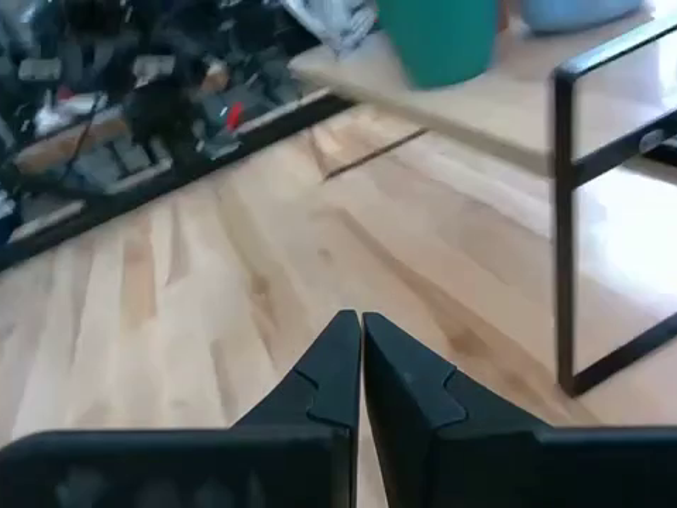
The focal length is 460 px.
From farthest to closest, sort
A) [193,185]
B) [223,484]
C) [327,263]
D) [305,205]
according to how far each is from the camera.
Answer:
1. [193,185]
2. [305,205]
3. [327,263]
4. [223,484]

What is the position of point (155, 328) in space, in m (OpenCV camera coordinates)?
(-0.174, 0.071, 0.434)

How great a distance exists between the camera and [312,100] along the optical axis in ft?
2.670

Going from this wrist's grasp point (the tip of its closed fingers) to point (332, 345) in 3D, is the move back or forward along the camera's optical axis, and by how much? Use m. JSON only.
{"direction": "back", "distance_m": 0.024}

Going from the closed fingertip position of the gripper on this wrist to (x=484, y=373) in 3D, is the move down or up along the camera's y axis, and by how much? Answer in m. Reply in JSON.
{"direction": "down", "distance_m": 0.055}

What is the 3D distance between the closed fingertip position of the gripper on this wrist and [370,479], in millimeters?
178

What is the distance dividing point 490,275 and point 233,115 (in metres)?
0.544

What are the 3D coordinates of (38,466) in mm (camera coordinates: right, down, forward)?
(-23, 16, 34)

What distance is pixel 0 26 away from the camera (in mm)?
508

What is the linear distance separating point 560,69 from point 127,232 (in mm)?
624

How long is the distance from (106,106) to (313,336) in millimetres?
396

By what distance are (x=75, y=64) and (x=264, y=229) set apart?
0.285 metres

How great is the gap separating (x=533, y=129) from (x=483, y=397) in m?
0.163

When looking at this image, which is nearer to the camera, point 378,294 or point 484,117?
point 484,117

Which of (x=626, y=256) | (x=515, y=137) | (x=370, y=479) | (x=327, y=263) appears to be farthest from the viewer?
(x=327, y=263)

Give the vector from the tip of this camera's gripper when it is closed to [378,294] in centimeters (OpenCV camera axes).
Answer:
(2.5, 1.4, 26.5)

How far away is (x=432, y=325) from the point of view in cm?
32.9

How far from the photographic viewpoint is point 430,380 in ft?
0.240

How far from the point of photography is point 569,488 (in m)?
0.038

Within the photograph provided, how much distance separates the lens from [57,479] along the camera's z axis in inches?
1.37

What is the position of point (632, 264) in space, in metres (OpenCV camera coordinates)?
(0.200, 0.007, 0.316)

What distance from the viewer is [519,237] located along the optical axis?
37.5cm

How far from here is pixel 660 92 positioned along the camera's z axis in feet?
0.626

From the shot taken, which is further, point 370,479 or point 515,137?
point 370,479

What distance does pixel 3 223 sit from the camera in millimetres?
714

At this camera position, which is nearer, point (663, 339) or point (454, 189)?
point (663, 339)

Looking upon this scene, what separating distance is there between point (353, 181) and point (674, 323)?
0.358 metres
